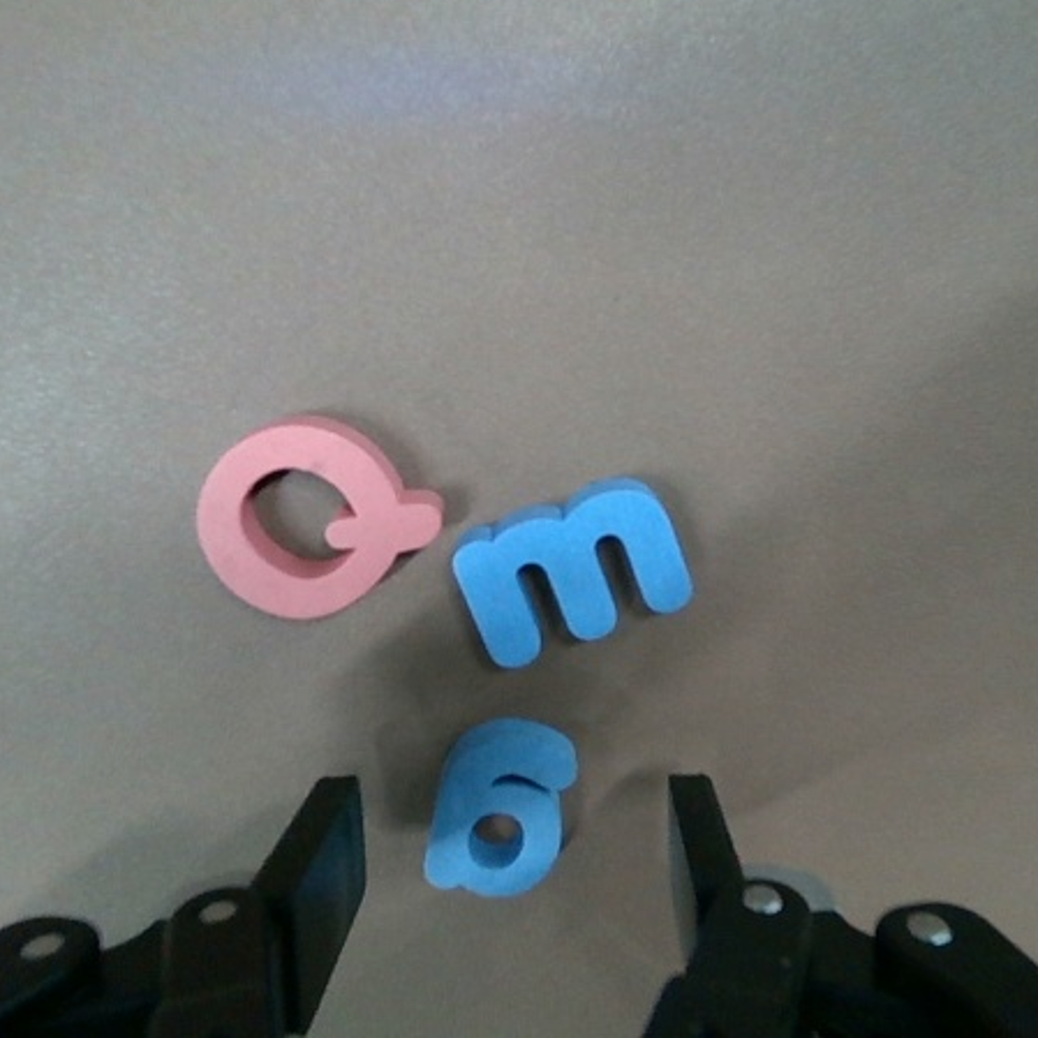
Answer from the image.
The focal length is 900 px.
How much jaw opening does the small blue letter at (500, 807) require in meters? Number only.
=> 0.023
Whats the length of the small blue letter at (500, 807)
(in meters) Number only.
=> 0.035
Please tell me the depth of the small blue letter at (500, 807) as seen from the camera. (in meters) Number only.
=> 0.161
